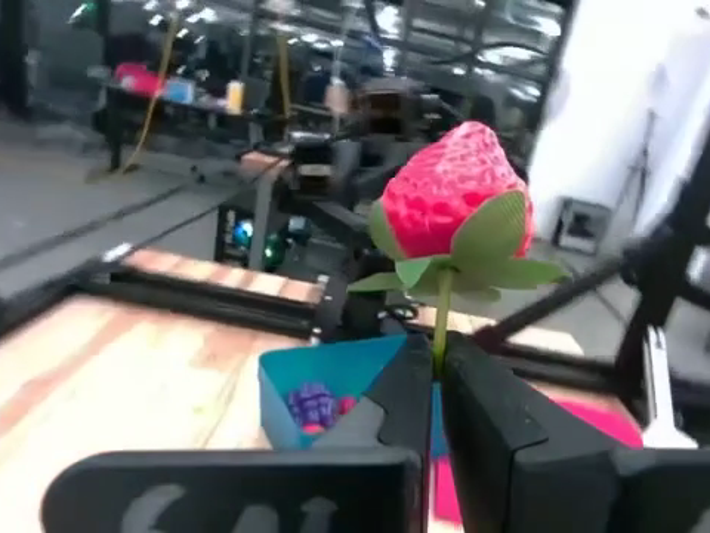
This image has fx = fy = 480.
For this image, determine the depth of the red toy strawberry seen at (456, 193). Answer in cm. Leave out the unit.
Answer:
10.0
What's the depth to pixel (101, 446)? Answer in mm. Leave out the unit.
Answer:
401
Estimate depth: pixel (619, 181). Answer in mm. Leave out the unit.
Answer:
4127
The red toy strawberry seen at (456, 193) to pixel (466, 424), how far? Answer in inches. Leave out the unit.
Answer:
1.9
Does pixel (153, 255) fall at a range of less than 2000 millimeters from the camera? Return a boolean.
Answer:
true
